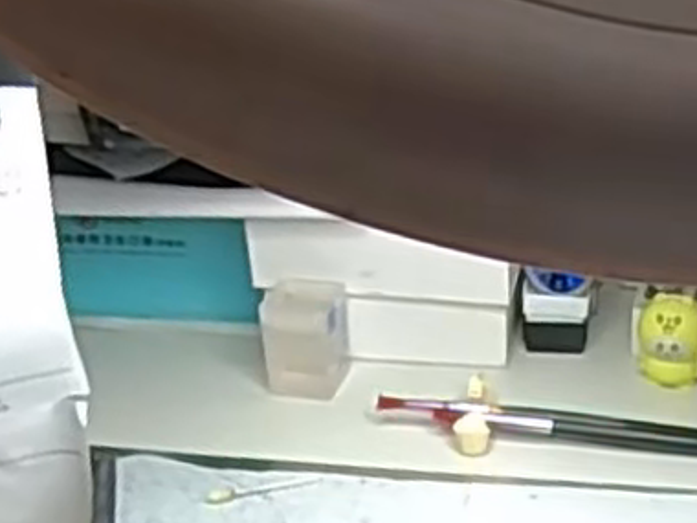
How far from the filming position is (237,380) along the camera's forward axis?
2.102 ft

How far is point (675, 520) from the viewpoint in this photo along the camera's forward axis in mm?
510

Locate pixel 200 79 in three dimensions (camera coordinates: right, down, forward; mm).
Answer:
(-22, -28, 196)

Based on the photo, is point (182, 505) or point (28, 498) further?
point (182, 505)

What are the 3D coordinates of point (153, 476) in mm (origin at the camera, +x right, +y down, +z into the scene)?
(-84, 95, 573)

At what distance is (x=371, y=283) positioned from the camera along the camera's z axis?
0.629m

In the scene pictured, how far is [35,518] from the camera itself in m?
0.485

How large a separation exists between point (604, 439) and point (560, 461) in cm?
2.3

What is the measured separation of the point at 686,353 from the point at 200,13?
0.431 metres

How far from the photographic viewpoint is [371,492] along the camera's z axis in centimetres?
55.1

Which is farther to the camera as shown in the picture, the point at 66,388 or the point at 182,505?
the point at 182,505

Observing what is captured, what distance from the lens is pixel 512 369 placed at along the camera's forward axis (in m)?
0.633

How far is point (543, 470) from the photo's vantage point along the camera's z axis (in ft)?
1.826

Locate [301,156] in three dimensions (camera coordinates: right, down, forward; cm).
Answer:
(-0.7, -1.6, 19.2)

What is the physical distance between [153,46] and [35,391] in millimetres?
285

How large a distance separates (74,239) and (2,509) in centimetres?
23.6

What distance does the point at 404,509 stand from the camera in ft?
1.761

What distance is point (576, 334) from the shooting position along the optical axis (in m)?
0.643

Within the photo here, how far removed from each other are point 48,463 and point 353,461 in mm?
155
